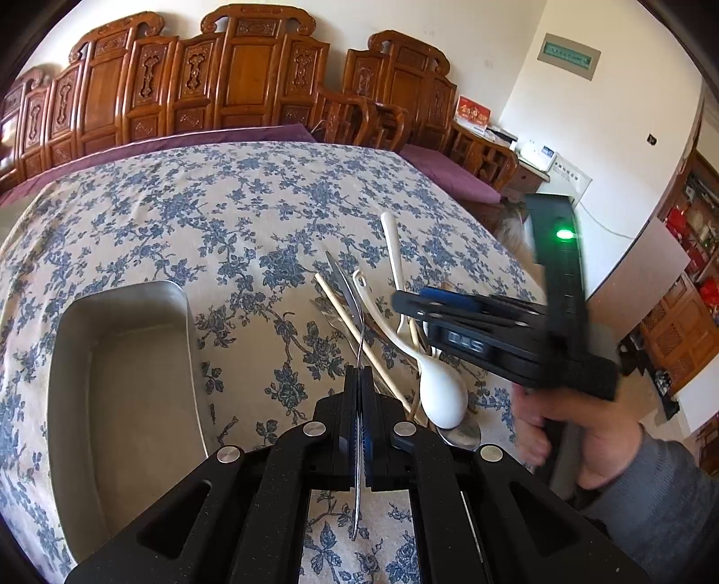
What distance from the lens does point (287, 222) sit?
346 millimetres

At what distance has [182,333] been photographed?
0.201 metres

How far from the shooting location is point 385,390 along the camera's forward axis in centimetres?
22.6

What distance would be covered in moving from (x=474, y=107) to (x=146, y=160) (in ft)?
5.745

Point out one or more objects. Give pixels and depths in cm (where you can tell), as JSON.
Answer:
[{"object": "floral tabletop", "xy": [225, 216], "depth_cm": 31.9}, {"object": "thin metal utensil", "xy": [357, 494]}]

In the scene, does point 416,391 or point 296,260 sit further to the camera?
point 296,260

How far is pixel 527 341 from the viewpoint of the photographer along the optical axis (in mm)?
129

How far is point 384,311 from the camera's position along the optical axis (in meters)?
0.286

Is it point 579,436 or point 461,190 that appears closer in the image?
point 579,436

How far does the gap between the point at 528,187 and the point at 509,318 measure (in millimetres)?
1648

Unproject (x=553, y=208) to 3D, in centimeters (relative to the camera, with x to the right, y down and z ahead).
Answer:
(9.9, -5.0, 10.9)

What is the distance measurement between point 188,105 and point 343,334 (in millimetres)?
1234

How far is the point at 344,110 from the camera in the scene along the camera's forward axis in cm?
79.1

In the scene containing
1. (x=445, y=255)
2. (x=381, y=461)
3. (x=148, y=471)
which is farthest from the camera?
(x=445, y=255)

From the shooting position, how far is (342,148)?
0.629m

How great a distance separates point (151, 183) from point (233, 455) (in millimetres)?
498

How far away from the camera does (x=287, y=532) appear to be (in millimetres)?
41

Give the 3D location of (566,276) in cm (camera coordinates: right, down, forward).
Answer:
(10.5, -1.5, 11.1)
